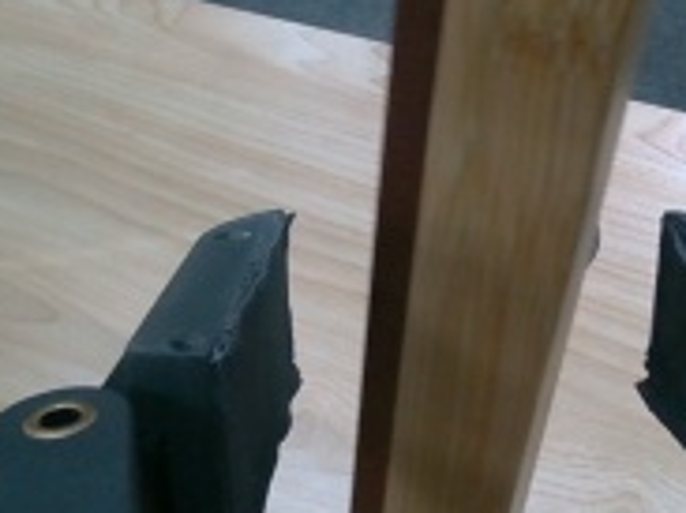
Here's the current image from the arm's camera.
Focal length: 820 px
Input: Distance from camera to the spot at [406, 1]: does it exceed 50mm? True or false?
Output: True
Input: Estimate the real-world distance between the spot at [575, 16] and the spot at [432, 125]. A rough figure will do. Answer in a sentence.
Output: The distance of the spot at [575, 16] from the spot at [432, 125] is about 19mm.
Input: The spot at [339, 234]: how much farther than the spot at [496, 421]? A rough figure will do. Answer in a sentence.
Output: Taking the spot at [496, 421] as the reference, the spot at [339, 234] is farther away by 216mm.
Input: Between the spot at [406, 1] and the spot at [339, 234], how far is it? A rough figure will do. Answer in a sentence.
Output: From the spot at [339, 234] to the spot at [406, 1] it is 237mm.
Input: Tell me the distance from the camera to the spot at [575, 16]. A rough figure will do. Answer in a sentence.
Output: The distance from the camera to the spot at [575, 16] is 72mm.
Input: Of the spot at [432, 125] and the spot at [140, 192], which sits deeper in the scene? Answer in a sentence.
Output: Given the spot at [432, 125] and the spot at [140, 192], the farther one from the lens is the spot at [140, 192].
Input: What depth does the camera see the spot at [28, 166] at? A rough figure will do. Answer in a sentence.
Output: The z-distance from the camera to the spot at [28, 166] is 364mm.
